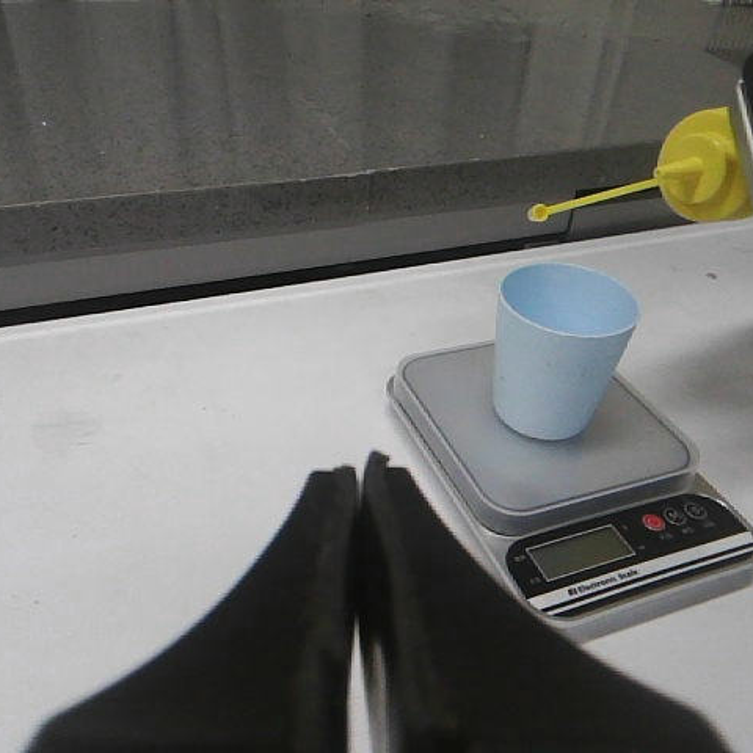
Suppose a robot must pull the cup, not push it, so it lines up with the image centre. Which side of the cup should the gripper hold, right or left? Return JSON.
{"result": "left"}

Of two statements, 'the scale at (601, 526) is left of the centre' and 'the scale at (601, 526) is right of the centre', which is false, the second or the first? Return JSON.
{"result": "the first"}

